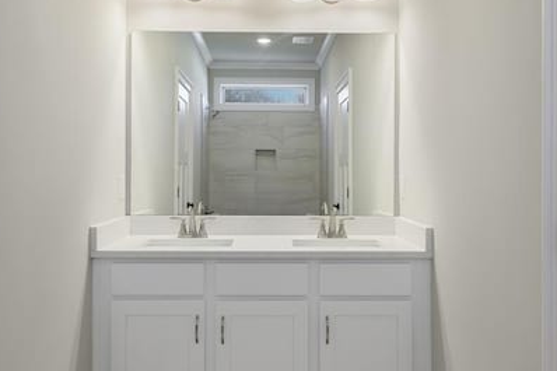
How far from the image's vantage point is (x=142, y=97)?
3.05 meters

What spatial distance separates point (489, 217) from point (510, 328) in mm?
352

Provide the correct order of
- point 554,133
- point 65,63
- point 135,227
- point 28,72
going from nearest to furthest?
point 554,133, point 28,72, point 65,63, point 135,227

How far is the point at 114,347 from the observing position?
2.50 metres

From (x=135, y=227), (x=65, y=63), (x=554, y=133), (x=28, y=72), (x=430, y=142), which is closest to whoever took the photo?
(x=554, y=133)

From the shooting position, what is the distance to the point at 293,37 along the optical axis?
3108mm

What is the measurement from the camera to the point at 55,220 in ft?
6.72

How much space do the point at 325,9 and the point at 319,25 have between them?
0.09 metres

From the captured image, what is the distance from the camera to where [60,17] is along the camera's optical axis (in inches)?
82.3

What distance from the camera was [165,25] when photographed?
3045 millimetres

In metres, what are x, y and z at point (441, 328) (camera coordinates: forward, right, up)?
(2.40, 0.67, -0.58)

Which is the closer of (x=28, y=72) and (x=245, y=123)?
(x=28, y=72)

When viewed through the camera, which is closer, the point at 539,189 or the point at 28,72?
the point at 539,189

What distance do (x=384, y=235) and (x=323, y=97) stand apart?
808 millimetres

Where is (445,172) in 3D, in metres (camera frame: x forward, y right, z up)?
(2.31, 0.66, 0.05)

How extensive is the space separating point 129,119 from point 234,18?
77cm

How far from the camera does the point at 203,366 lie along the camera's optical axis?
2.51 meters

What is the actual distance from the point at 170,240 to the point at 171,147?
512 mm

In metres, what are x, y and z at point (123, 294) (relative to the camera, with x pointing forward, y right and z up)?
(2.51, -0.67, -0.47)

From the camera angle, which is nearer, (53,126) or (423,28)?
(53,126)

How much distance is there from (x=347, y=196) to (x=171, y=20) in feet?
4.32

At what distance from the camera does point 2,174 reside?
164cm

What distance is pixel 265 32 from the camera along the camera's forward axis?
310 centimetres
